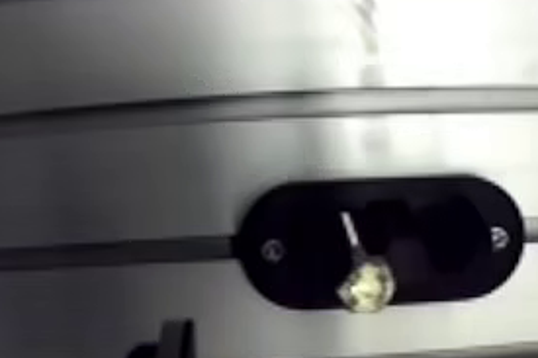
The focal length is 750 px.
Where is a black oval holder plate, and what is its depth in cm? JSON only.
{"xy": [447, 259], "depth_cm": 25.8}
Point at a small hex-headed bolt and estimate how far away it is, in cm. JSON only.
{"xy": [364, 284], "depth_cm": 22.0}
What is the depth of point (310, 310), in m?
0.28
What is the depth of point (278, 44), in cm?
25.7
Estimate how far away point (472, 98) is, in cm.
26.5
